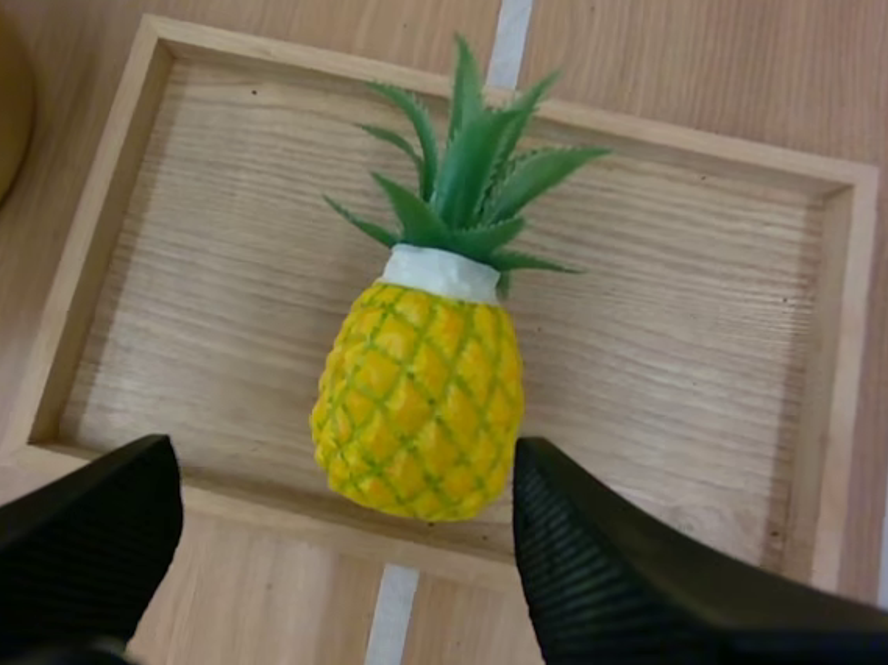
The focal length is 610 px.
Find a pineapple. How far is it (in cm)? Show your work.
Position in the image: (415, 420)
Opposite edges: (366, 507), (486, 106)
Span in the image = √((486 - 366)² + (507 - 106)²) = 419 px
True span ≈ 10.8 cm
Distance = focal length × true span / span in the image = 610 × 10.8 / 419 = 15.7 cm
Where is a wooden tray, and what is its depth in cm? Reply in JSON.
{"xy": [693, 366], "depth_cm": 20.6}
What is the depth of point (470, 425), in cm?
15.3
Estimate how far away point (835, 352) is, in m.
0.193
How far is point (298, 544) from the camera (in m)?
0.206
